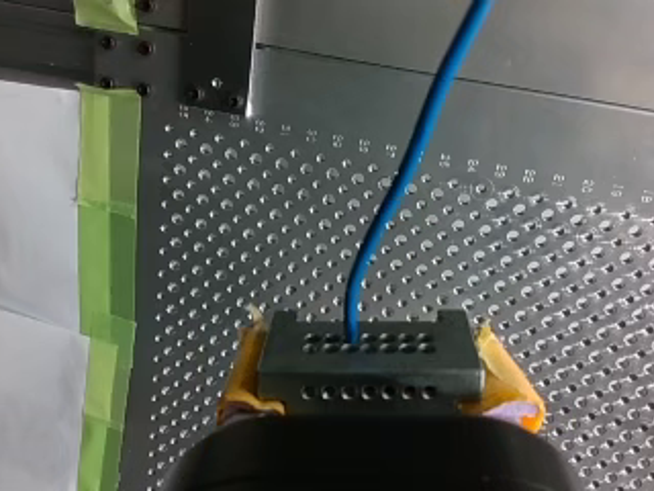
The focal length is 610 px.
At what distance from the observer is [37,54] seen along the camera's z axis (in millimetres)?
496

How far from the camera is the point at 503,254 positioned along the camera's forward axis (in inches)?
17.74

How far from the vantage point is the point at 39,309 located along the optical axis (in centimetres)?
56.2

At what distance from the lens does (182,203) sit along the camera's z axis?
49.9 cm

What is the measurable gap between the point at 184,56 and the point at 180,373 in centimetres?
26.6

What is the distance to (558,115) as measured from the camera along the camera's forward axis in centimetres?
41.5

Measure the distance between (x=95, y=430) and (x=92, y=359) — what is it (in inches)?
2.98

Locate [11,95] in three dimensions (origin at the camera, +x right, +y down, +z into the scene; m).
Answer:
(-0.249, -0.119, 0.507)

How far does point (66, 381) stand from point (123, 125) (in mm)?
250

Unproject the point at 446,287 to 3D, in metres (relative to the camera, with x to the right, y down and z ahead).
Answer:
(0.092, 0.032, 0.468)

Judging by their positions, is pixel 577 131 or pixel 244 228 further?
pixel 244 228

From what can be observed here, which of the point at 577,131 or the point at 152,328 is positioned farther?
the point at 152,328

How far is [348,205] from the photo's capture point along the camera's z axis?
0.47 metres

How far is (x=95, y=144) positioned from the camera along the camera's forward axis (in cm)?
50.1

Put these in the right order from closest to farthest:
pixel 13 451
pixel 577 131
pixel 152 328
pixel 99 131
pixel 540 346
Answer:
pixel 577 131
pixel 540 346
pixel 99 131
pixel 152 328
pixel 13 451

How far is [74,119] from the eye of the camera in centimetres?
50.1

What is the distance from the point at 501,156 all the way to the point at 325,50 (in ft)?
0.48

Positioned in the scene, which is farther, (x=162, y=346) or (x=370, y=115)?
(x=162, y=346)

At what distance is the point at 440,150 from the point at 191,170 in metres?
0.19

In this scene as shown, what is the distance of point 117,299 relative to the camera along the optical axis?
539 millimetres

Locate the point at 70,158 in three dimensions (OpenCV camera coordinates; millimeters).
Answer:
(-206, -70, 511)

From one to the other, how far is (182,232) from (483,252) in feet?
0.79

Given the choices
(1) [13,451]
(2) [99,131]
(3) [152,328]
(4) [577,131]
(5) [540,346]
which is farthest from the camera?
(1) [13,451]
